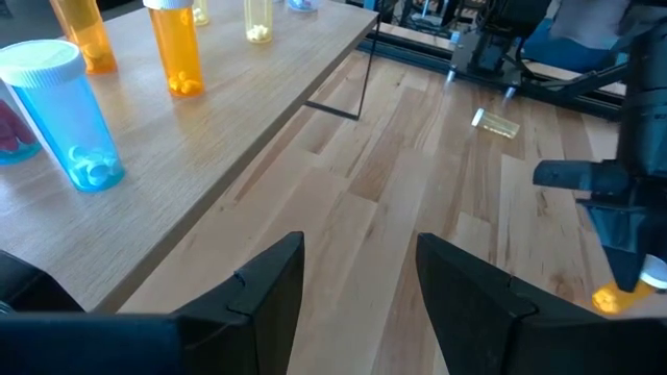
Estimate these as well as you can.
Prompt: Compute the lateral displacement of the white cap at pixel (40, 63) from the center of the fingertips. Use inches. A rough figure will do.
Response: 5in left

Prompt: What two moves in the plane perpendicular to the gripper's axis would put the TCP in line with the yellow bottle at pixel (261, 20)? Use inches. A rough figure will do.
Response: 3in left; 4in up

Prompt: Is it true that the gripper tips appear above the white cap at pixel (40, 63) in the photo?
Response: no

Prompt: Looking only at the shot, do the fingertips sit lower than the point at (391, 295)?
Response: no

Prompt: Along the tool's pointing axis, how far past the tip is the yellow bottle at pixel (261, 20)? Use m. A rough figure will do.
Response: 0.23m

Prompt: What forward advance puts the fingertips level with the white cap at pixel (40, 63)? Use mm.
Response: 35mm

